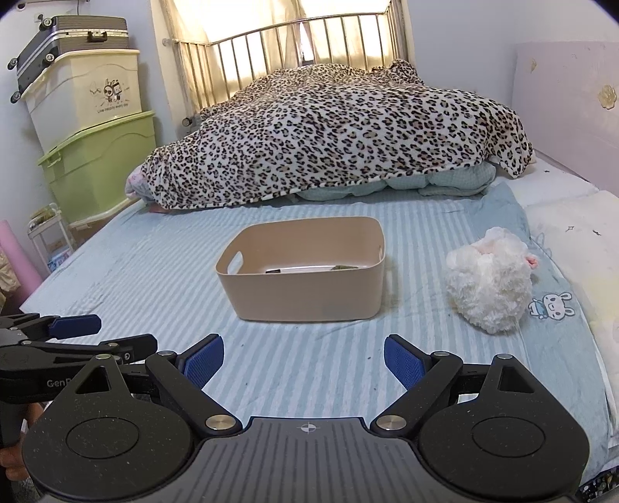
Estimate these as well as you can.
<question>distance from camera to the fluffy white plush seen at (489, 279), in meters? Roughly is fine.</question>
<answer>Approx. 0.4 m</answer>
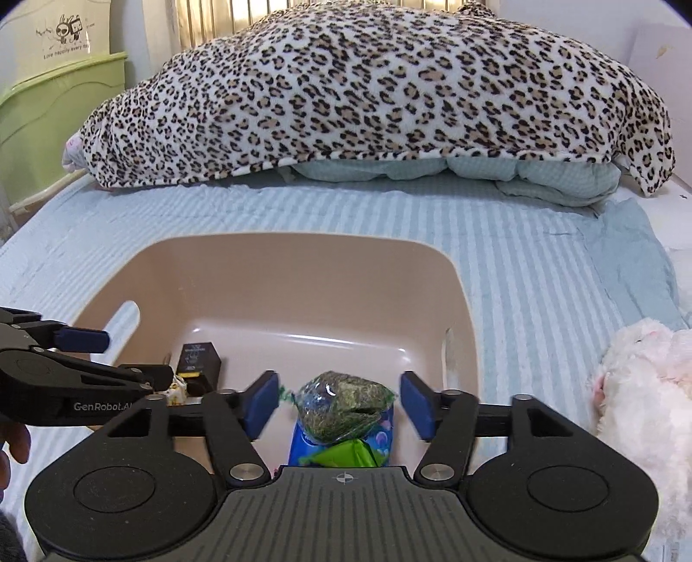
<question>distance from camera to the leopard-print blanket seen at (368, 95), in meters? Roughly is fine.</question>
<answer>Approx. 0.4 m</answer>
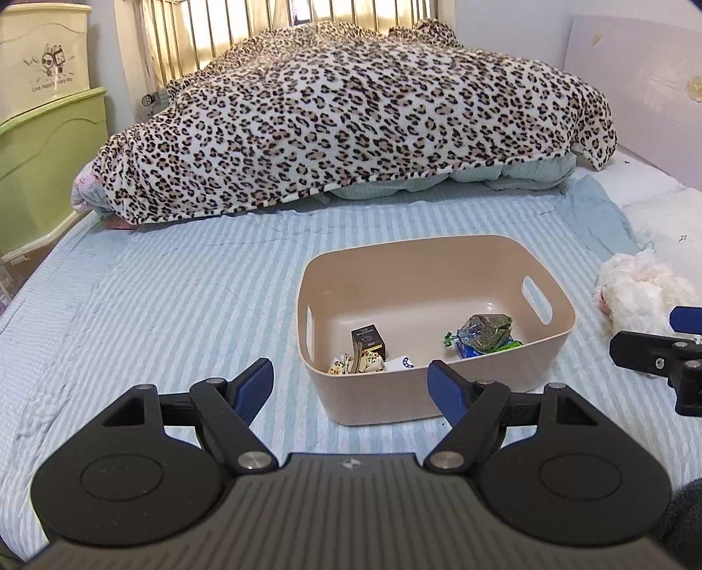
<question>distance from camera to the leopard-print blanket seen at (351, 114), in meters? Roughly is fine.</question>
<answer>Approx. 0.6 m</answer>
